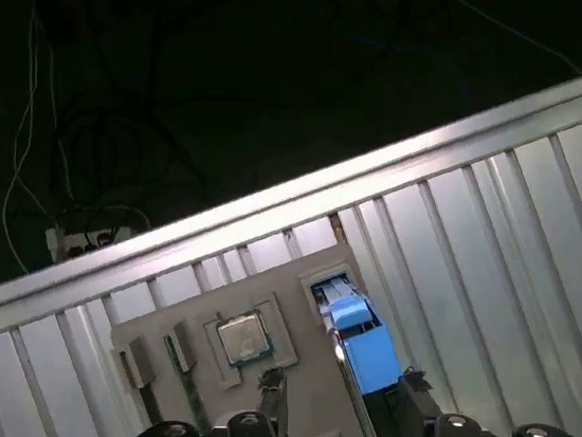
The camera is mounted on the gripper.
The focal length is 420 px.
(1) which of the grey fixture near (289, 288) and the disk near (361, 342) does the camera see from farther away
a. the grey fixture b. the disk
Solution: a
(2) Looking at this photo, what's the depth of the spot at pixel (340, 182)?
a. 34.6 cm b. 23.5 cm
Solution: a
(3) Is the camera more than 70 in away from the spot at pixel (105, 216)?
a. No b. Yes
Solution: a
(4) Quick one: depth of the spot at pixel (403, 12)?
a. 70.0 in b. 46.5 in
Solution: b
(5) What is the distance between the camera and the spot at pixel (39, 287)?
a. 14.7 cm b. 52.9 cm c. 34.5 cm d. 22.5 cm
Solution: c
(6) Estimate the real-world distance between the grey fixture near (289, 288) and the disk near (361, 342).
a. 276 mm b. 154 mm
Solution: b
